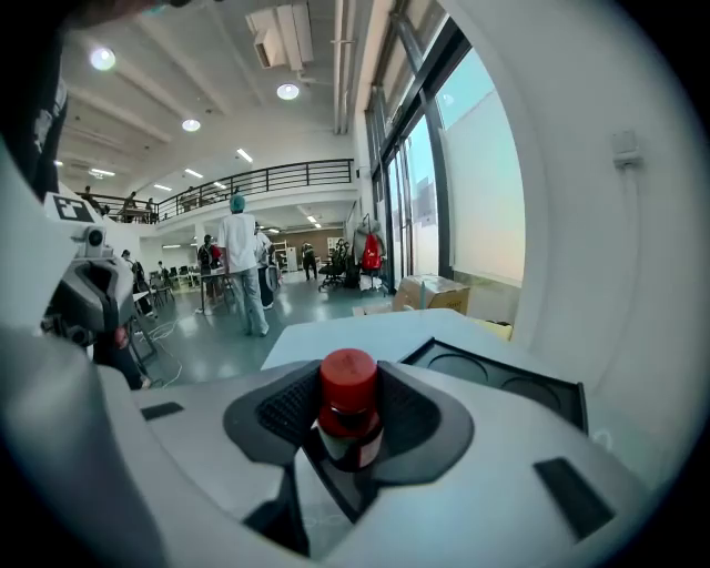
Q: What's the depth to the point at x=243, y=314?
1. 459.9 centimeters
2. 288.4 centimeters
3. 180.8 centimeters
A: 3
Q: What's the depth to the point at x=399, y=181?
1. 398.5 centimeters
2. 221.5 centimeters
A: 2
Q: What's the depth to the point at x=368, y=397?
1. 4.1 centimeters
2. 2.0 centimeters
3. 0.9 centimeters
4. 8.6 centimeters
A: 4
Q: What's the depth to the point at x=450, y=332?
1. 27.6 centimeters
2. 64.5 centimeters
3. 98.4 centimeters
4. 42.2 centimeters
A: 4
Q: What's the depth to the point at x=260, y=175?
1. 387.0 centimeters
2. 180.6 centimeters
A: 1
